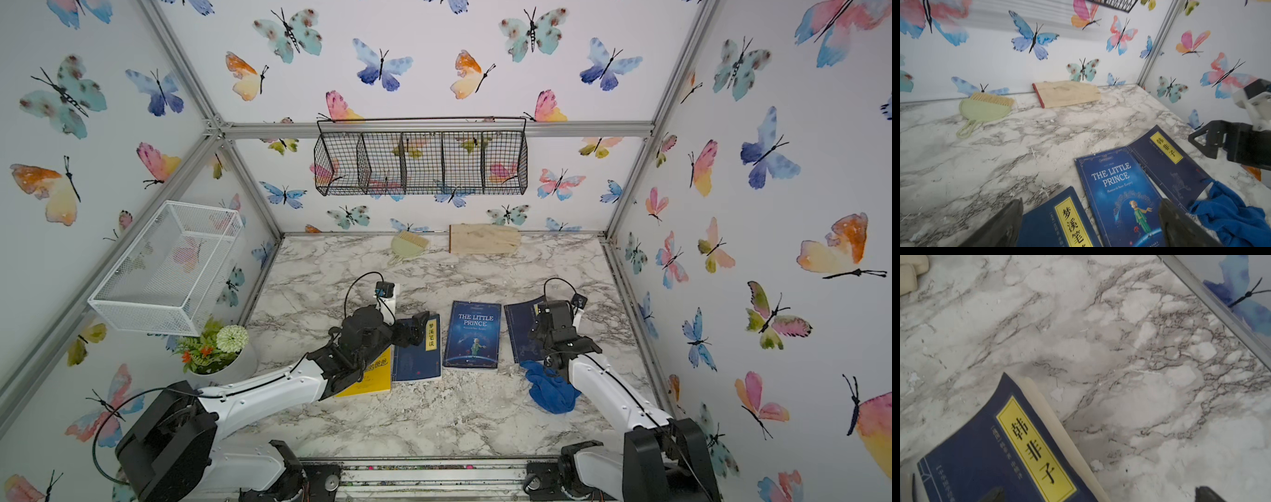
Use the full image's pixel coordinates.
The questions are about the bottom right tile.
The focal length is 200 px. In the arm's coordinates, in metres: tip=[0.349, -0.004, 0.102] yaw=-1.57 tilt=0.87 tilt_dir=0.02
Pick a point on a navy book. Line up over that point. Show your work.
Navy book: pixel (1025, 487)
Going straight down, the gripper lands at: (1097, 493)
Offset right in the picture ≈ -0.057 m
Offset up in the picture ≈ 0.003 m
Picture right, in the arm's axes = (cos(yaw), sin(yaw)) = (cos(-1.57), sin(-1.57)) = (0.001, -1.000)
Picture up, in the arm's axes = (-sin(yaw), cos(yaw)) = (1.000, 0.001)
Move = offset right · picture right + offset up · picture up = -0.057 · (0.001, -1.000) + 0.003 · (1.000, 0.001) = (0.003, 0.057) m
Goal = tip + move = (0.349, -0.004) + (0.003, 0.057) = (0.352, 0.053) m
Distance to move = √(0.003² + 0.057²) = 0.057 m
Already lined up (within 0.02 m)? 0.057 ≥ 0.02, so no
